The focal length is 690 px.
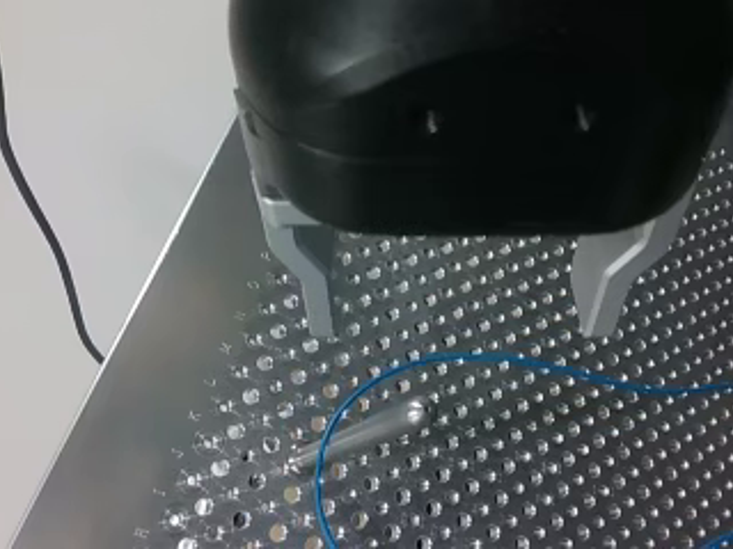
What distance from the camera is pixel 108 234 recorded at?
393 mm

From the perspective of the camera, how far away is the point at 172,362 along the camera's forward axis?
37.1cm

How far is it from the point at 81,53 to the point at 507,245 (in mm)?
289

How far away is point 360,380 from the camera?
403 mm

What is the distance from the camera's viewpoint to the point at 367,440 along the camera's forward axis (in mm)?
281

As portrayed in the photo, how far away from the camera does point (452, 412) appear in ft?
1.365

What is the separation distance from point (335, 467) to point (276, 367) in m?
0.064

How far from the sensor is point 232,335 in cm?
38.6

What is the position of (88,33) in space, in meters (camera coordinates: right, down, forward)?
(-0.165, -0.144, 0.431)

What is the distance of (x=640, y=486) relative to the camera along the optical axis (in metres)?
0.445

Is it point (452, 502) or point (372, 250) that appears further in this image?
point (372, 250)

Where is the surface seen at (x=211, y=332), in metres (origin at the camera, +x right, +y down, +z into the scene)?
(-0.084, 0.032, 0.383)

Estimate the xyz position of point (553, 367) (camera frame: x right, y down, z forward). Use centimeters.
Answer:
(12.1, 6.0, 44.4)

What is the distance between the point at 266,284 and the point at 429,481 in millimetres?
147

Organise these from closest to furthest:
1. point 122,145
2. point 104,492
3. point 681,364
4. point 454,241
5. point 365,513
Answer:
point 104,492 < point 365,513 < point 122,145 < point 454,241 < point 681,364

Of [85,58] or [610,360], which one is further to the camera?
[610,360]

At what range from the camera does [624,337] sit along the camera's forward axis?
1.577ft

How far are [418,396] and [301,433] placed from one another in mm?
74

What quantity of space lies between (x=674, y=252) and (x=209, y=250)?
1.147ft

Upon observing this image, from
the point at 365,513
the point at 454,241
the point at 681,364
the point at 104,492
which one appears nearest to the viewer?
the point at 104,492

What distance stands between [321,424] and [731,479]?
0.301m

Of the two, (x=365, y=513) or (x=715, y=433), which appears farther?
(x=715, y=433)

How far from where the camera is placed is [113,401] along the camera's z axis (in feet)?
1.162
